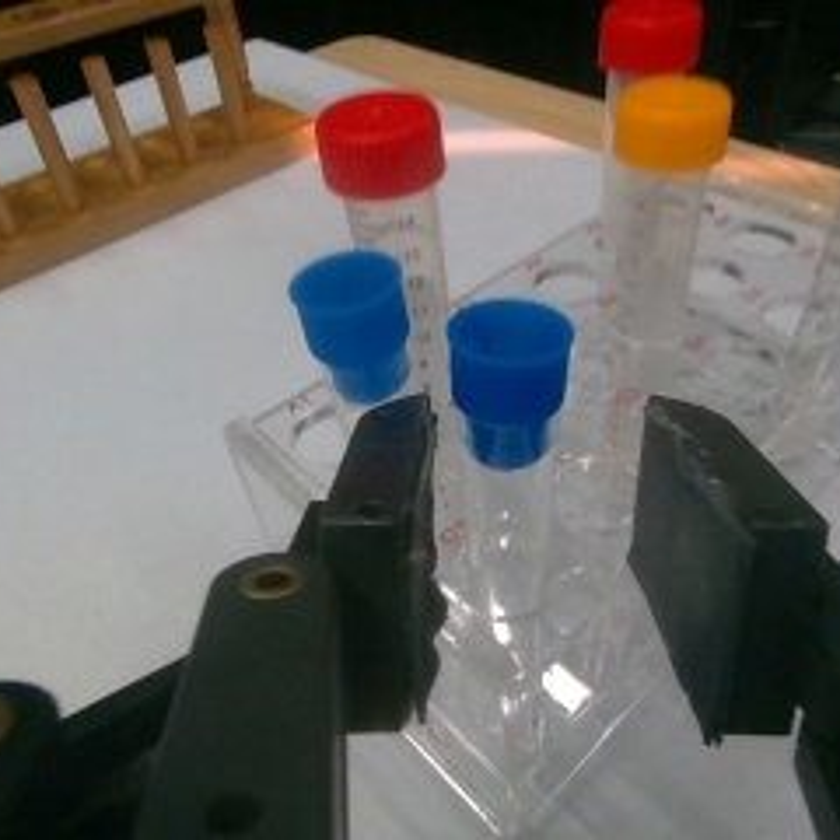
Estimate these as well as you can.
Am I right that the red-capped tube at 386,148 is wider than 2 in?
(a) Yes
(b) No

(b) No

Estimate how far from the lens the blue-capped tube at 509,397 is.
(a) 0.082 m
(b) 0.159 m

(a) 0.082 m

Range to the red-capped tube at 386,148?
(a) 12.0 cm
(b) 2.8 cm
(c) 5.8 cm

(a) 12.0 cm

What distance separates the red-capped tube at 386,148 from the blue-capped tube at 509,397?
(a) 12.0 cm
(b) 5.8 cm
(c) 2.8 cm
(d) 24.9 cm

(b) 5.8 cm

